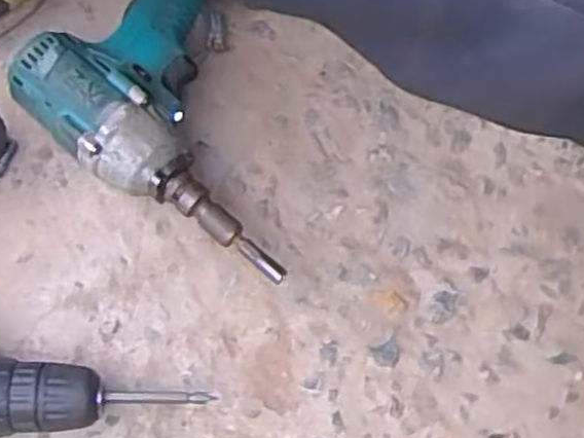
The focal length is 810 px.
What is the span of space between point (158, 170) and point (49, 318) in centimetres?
12.0

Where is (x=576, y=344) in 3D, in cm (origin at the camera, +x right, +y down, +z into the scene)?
(17.5, 7.8, 52.1)

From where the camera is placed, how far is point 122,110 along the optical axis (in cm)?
47.7

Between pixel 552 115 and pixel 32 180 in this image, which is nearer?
pixel 552 115

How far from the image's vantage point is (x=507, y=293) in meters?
0.528

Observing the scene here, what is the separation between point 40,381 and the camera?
44.8 cm

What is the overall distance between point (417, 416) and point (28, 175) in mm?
293

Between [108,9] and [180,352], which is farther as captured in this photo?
[108,9]

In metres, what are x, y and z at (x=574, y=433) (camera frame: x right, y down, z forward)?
(0.168, 0.128, 0.505)

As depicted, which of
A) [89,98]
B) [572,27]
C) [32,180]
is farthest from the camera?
[32,180]

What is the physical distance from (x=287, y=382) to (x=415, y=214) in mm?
137

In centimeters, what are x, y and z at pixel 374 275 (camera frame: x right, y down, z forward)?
(5.2, 3.6, 52.4)

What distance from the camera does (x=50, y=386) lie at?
0.449 m

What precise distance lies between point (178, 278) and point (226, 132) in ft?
0.347

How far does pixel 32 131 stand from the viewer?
1.787ft

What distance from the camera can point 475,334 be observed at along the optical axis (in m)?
0.518

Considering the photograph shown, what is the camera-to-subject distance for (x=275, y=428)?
0.496m

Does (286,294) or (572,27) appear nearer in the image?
(572,27)

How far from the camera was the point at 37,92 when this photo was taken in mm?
488

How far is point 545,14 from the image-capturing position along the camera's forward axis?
0.614 feet

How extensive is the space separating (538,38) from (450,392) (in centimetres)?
35.3

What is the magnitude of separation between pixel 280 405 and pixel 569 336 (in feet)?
0.606

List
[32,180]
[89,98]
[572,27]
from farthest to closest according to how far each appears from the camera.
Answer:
1. [32,180]
2. [89,98]
3. [572,27]
